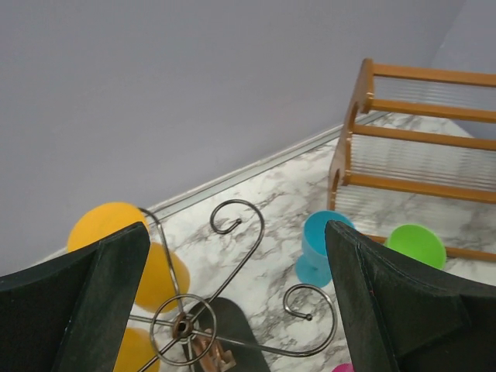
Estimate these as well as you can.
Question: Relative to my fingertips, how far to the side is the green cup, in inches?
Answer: 10.9 in to the right

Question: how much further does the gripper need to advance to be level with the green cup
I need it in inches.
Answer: 6.7 in

